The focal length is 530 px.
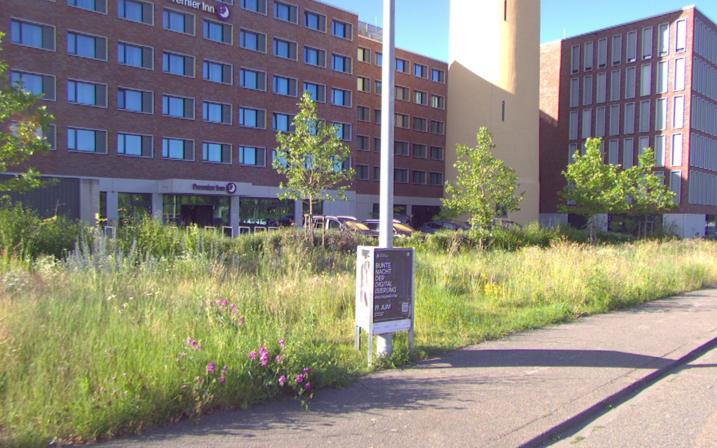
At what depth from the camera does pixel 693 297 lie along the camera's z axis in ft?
41.0

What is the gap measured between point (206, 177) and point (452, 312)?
34297 mm

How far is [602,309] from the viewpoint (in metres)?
10.0

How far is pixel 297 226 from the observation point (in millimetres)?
18579

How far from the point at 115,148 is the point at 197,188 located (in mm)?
6096

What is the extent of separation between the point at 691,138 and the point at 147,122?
1890 inches

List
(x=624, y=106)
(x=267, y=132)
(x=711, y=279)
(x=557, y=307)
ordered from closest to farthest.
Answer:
1. (x=557, y=307)
2. (x=711, y=279)
3. (x=267, y=132)
4. (x=624, y=106)

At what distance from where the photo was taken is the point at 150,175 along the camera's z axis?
1420 inches

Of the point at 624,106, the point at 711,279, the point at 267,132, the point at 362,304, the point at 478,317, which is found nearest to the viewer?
the point at 362,304

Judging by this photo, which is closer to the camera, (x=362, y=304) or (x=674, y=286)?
(x=362, y=304)

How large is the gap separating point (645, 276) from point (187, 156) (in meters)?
32.2

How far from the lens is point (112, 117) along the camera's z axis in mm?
34188

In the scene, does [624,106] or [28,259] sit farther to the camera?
[624,106]

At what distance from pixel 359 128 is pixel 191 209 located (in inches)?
776

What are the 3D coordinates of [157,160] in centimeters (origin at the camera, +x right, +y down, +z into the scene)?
(-1446, -442, 3649)

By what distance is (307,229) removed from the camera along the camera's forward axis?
17.6 metres

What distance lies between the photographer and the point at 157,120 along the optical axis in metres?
36.5

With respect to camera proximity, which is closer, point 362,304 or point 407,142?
point 362,304

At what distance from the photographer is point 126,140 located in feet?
116

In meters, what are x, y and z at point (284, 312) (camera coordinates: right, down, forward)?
(-1.17, 1.33, 8.11)

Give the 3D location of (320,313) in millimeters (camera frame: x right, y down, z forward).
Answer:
(-612, 1359, 8217)

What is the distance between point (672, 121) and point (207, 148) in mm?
43160

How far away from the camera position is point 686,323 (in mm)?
9029
